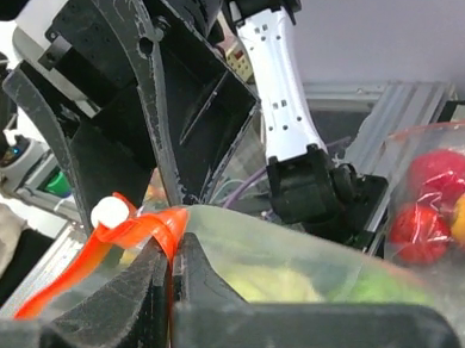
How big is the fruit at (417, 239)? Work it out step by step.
True span ≈ 6.7 cm
Endpoints: (406, 262), (433, 209)
Span in the image = sqrt((433 - 406)^2 + (262 - 209)^2) = 59 px
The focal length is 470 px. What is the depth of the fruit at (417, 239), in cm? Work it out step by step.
Distance = focal length * true span / span in the image = 470 * 6.7 / 59 = 53.4 cm
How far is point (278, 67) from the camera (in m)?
0.541
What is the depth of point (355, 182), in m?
0.605
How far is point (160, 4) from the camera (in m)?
0.220
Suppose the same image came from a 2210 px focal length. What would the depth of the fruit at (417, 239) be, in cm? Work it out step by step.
Distance = focal length * true span / span in the image = 2210 * 6.7 / 59 = 251.0 cm
